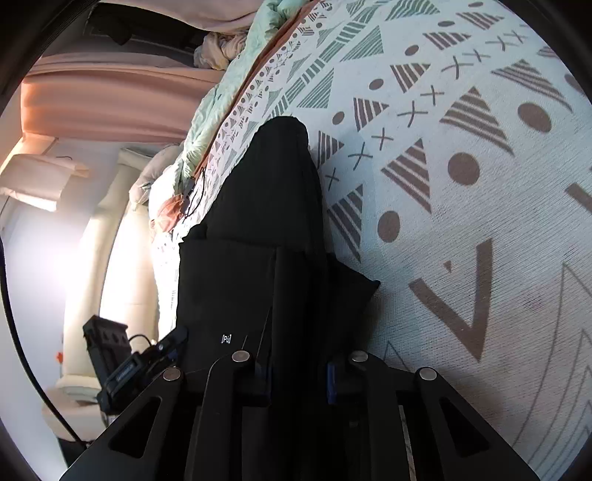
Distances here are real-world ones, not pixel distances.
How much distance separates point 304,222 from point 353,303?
0.055 metres

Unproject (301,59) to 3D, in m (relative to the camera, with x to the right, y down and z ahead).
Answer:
(0.005, -0.332, 0.280)

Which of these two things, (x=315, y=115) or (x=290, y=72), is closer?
(x=315, y=115)

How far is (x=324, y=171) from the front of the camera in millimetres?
161

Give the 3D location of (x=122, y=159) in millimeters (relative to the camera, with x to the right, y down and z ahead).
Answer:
(-1451, -788, 1340)

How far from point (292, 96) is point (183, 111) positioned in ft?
4.696

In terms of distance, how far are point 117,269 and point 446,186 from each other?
1.538 m

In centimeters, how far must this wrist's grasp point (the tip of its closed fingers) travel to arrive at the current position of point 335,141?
12.9

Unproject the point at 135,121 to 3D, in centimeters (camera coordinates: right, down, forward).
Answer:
(-120.6, -98.4, 114.0)

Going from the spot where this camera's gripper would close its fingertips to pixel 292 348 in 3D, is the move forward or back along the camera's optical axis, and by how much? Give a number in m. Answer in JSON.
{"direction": "back", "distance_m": 0.037}

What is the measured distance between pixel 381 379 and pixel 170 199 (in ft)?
3.939

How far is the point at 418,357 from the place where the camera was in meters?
0.076

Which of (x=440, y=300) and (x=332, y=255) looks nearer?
(x=440, y=300)

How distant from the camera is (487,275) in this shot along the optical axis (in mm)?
61

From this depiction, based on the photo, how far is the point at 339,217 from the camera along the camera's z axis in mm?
136

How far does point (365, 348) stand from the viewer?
10.0 cm

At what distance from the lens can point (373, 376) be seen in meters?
0.068

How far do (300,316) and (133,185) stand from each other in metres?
1.641

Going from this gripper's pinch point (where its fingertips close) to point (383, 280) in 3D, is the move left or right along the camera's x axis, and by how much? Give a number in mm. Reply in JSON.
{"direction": "right", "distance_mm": 38}

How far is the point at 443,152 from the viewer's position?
3.22 inches

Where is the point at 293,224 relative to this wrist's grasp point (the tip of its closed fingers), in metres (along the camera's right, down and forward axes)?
(-0.005, -0.055, 0.007)

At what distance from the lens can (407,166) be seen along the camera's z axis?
0.328 feet

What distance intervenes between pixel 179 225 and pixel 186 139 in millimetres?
623

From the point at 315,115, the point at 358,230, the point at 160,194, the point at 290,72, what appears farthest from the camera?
the point at 160,194

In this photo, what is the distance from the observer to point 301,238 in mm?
130

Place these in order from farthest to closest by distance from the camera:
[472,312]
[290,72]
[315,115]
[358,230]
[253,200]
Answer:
1. [290,72]
2. [315,115]
3. [253,200]
4. [358,230]
5. [472,312]

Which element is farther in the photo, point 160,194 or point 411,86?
point 160,194
